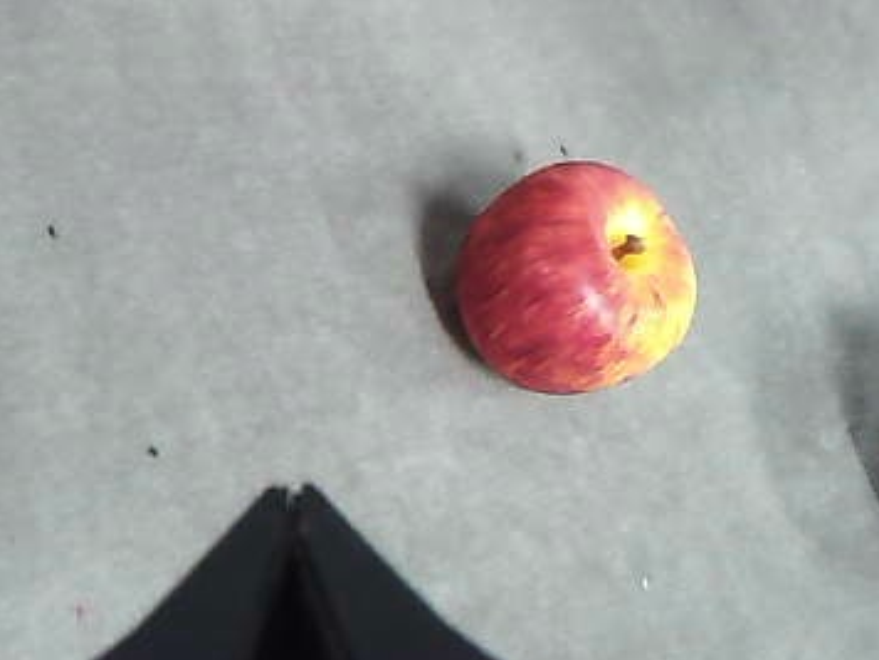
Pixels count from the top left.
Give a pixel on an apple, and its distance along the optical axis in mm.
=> [576, 275], 353 millimetres
